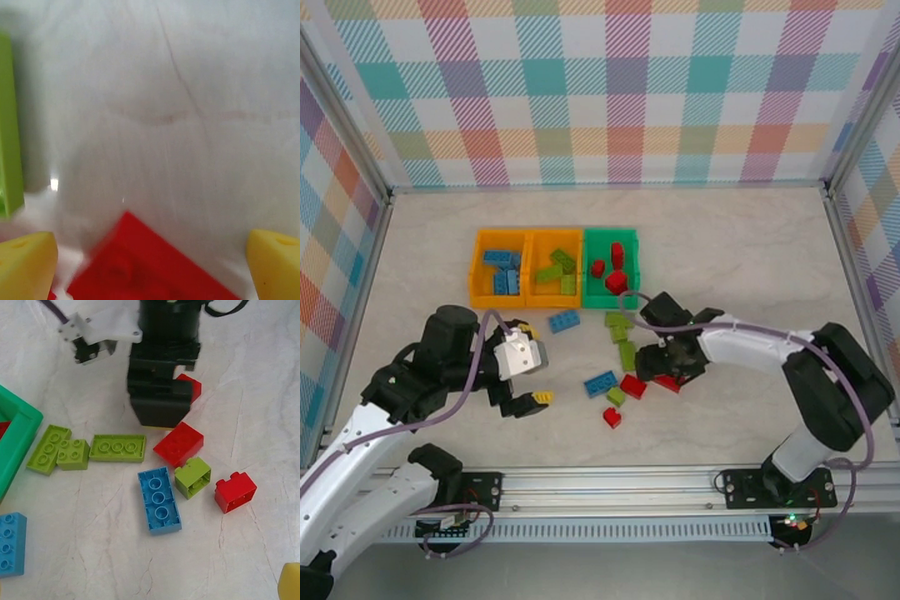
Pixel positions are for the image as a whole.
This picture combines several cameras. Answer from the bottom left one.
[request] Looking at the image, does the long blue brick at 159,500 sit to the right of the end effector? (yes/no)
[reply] yes
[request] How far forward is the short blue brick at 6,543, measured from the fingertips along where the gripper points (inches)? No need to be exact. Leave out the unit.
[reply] 6
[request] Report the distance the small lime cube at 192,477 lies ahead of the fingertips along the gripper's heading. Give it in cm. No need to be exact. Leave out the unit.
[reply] 17
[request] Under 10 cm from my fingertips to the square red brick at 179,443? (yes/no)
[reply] no
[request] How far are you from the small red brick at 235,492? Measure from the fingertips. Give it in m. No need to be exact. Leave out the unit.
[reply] 0.19
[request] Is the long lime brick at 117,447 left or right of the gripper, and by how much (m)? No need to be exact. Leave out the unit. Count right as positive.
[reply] -0.02
